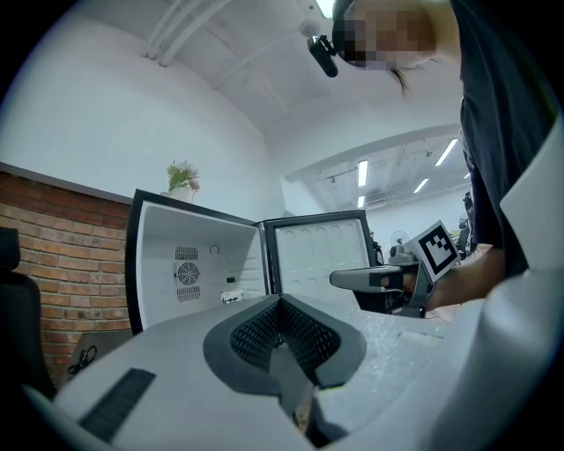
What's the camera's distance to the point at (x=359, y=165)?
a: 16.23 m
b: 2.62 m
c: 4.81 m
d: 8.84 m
b
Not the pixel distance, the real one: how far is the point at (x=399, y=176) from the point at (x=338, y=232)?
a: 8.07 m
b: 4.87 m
b
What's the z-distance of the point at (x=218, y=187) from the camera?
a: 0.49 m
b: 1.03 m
b
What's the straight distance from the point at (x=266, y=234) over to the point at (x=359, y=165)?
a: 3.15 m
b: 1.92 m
a
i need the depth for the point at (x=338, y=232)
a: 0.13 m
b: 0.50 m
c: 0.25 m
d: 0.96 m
b
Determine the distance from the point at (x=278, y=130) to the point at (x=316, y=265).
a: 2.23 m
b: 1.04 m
a
